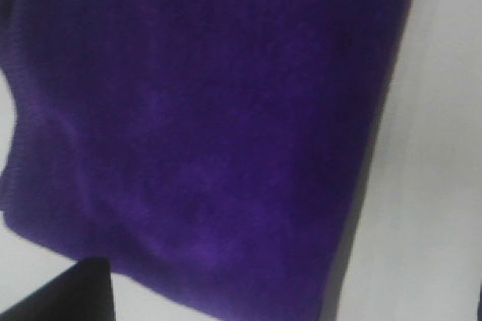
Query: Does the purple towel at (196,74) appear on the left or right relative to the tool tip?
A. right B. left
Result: B
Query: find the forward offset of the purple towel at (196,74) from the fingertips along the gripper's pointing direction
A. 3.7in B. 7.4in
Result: A
